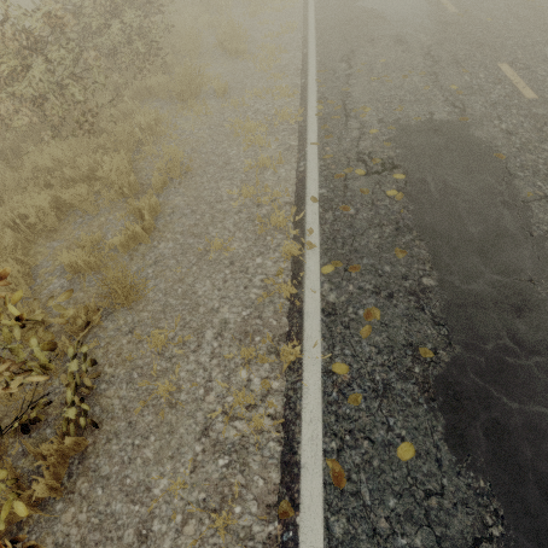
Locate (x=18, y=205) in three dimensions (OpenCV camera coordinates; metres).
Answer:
(-4.15, -1.12, 5.88)

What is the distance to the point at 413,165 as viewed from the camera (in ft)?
18.3

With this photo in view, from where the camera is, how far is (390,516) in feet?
9.78

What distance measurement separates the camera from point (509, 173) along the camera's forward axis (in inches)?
209

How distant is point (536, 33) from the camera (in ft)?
27.8

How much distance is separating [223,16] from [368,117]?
8.30 m

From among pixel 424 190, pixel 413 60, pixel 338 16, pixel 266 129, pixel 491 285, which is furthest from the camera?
pixel 338 16

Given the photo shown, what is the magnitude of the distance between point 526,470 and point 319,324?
189cm

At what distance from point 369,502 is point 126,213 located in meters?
4.55

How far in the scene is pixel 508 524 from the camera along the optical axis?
291cm

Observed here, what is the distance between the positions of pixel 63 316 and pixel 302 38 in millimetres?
10027

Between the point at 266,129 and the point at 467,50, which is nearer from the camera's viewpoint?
the point at 266,129

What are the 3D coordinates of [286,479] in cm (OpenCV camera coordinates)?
(8, 159, 322)

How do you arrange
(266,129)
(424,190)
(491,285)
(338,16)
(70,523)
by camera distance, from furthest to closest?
1. (338,16)
2. (266,129)
3. (424,190)
4. (491,285)
5. (70,523)

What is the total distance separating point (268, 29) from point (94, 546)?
39.4ft

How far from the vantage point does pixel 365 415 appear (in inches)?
135

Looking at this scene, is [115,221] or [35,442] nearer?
[35,442]

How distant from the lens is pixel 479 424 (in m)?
3.32

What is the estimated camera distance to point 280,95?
7.69m

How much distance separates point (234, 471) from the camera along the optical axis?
131 inches

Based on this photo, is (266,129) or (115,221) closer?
(115,221)

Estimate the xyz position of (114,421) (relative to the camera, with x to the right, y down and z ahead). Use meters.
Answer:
(-1.49, 1.35, 3.62)

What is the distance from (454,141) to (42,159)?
6544 mm
